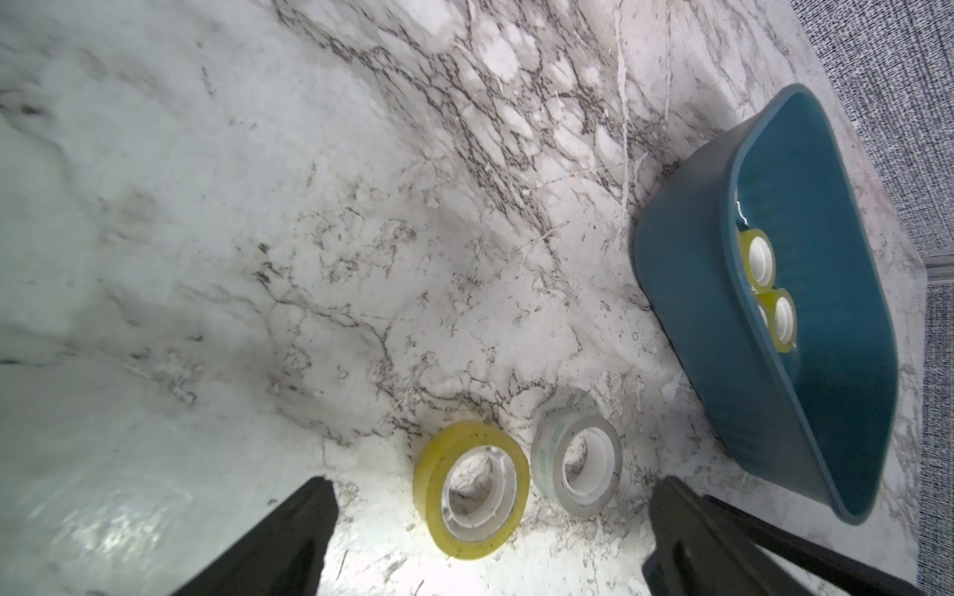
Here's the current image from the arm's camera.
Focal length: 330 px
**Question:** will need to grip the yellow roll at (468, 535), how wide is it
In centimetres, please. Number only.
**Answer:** 5

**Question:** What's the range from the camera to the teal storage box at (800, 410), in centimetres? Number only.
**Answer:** 17

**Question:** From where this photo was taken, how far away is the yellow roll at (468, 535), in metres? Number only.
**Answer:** 0.14

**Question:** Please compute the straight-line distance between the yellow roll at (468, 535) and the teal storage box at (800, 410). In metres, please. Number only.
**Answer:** 0.18

